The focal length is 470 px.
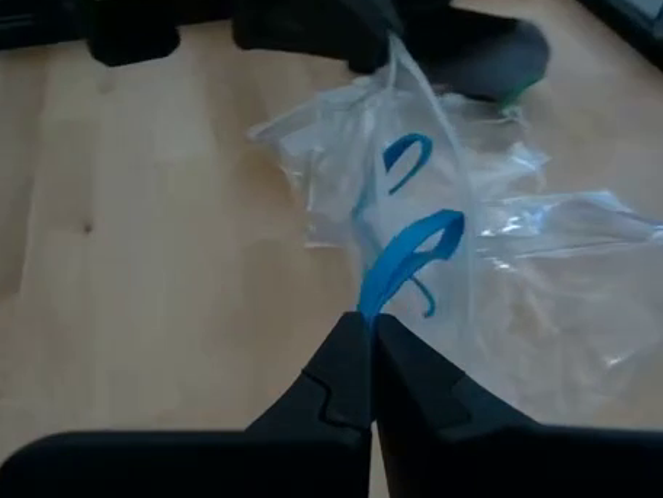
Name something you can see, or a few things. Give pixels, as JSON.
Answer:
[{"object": "blue rubber band", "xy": [409, 262]}]

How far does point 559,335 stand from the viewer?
26.2 centimetres

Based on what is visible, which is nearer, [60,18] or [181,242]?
[181,242]

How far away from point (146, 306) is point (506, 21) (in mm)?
319

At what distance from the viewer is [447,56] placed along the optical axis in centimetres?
37.9

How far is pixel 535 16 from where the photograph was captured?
47.1cm

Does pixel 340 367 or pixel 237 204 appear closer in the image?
pixel 340 367

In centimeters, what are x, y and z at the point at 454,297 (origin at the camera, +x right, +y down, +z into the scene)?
(7.1, 2.8, 27.5)

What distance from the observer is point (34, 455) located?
0.036 m

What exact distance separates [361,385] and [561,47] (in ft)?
1.537

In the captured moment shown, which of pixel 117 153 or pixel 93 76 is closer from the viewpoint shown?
pixel 117 153

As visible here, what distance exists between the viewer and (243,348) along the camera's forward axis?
0.826 feet

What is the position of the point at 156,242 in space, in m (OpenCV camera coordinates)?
(-0.110, -0.004, 0.293)

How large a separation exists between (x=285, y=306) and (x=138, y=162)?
16.2 centimetres

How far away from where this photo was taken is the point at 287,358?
24.9cm

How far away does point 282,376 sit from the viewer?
0.798 ft

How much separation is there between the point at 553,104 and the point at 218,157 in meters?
0.269

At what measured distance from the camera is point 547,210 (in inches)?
12.45
